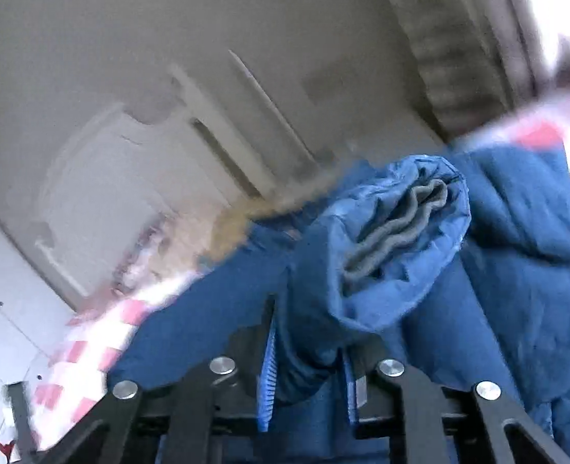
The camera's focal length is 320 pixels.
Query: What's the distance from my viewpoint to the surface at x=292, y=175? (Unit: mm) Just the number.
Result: 1074
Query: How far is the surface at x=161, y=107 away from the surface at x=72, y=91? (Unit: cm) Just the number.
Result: 48.9
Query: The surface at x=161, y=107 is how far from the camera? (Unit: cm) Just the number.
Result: 106.2
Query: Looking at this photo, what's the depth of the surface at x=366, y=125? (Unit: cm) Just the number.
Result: 100.7
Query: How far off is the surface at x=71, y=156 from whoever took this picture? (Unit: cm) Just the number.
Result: 119.2
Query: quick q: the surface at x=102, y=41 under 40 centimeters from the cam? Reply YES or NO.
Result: NO.
